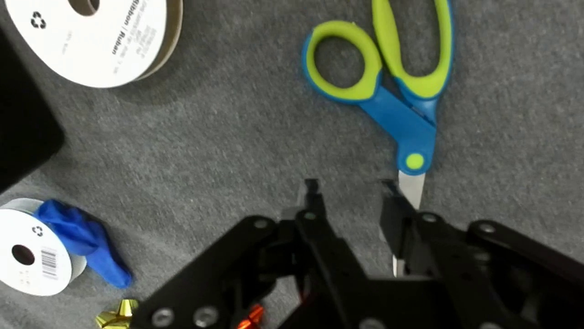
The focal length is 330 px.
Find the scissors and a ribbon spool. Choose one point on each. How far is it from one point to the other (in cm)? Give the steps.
Scissors: at (404, 115), depth ~ 19.9 cm
Ribbon spool: at (104, 41), depth ~ 19.9 cm
Offset across the image ~ 18.3 cm
Depth offset = 19.9 - 19.9 = 0.0 cm
Total distance = sqrt(offset across the image**2 + depth offset**2) = sqrt(18.3**2 + 0.0**2) = 18.3 cm
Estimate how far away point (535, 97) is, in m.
0.193
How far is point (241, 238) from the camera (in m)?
0.110
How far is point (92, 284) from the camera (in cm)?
30.1
